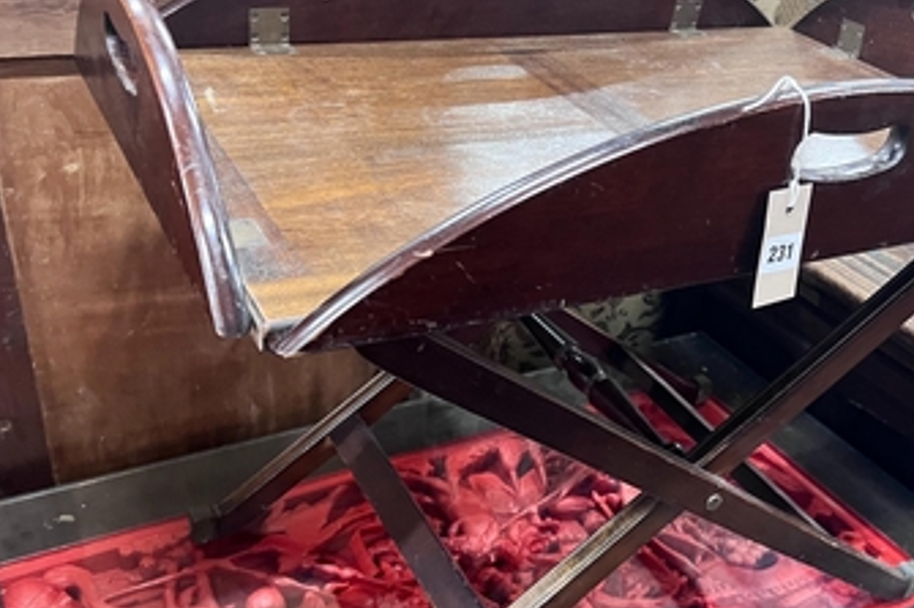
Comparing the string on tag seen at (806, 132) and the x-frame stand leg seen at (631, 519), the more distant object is the x-frame stand leg.
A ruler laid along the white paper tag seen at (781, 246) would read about 7.7 centimetres.
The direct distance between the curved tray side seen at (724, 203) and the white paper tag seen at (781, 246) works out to 5.2 centimetres.
